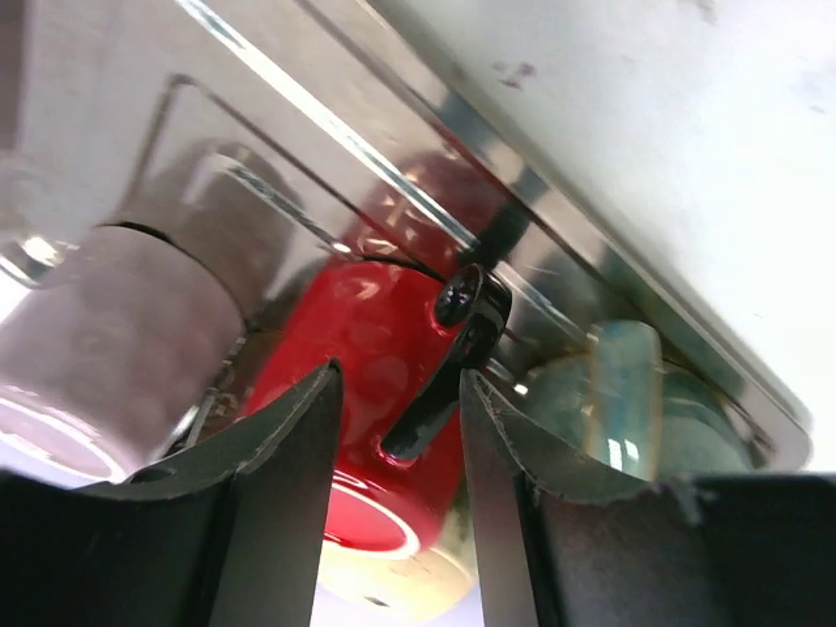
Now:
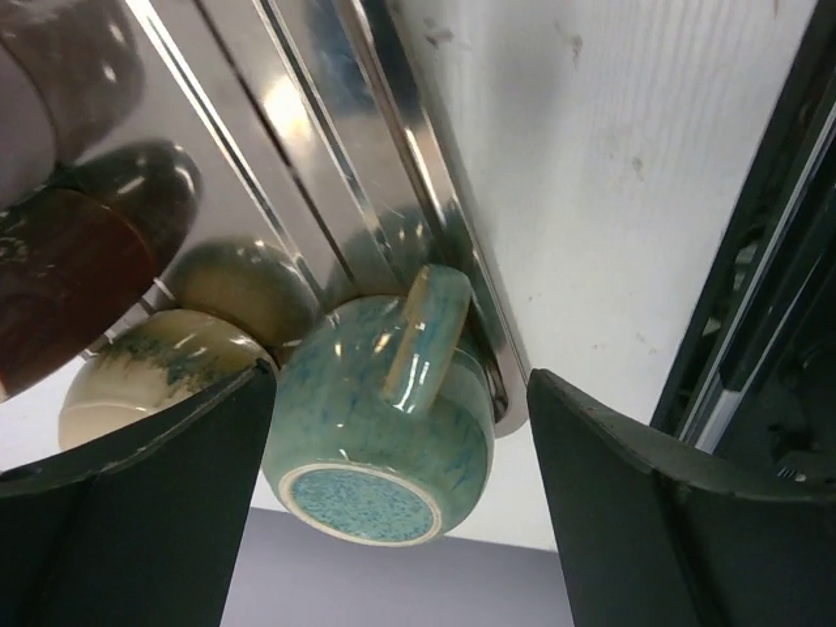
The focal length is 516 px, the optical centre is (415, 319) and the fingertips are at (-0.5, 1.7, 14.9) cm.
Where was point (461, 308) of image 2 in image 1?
[651, 372]
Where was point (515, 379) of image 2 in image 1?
[777, 420]
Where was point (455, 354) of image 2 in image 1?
[668, 410]
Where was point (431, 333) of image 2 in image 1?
[621, 410]
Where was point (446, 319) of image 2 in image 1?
[633, 391]
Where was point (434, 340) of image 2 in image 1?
[626, 416]
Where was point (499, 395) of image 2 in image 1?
[757, 437]
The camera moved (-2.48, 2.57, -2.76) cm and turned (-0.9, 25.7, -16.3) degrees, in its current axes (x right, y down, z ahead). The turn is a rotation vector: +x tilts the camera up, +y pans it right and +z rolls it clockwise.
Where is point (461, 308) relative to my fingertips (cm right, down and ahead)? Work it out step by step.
Same point in image 1: (651, 372)
Lens distortion: small
Without the rotation = (651, 372) rotated by (0.9, -25.7, 16.3) degrees = (387, 387)
Disparity in y = 387 - 308 = 79 px
Pixels from centre = 387 - 319 = 68 px
Depth = (focal length * move down - pixels from centre * move ahead) / disparity = (516 * 2.57 - 68 * (-2.76)) / 79 = (1326.12 - (-187.68)) / 79 = 1513.8 / 79 = 19.2 cm
Right of the camera = (x - centre x) * depth / focal length = (461 - 415) * 19.2 / 516 = 1.7 cm
Down from the camera = (y - centre y) * depth / focal length = (308 - 319) * 19.2 / 516 = -0.4 cm
From the fingertips = (right, down, depth) - fingertips = (1.7, -0.4, 19.2) - (-0.5, 1.7, 14.9) = (2.2, -2.1, 4.3) cm
Would the fingertips close on that exact spot? no
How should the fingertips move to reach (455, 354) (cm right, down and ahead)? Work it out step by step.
Same point in image 1: (668, 410)
Lens distortion: small
Without the rotation = (668, 410) rotated by (0.9, -25.7, 16.3) degrees = (391, 423)
Disparity in y = 423 - 354 = 69 px
Pixels from centre = 423 - 319 = 104 px
Depth = (focal length * move down - pixels from centre * move ahead) / disparity = (516 * 2.57 - 104 * (-2.76)) / 69 = (1326.12 - (-287.04)) / 69 = 1613.16 / 69 = 23.4 cm
Right of the camera = (x - centre x) * depth / focal length = (455 - 415) * 23.4 / 516 = 1.8 cm
Down from the camera = (y - centre y) * depth / focal length = (354 - 319) * 23.4 / 516 = 1.6 cm
From the fingertips = (right, down, depth) - fingertips = (1.8, 1.6, 23.4) - (-0.5, 1.7, 14.9) = (2.3, -0.1, 8.5) cm
Would the fingertips close on that exact spot? no
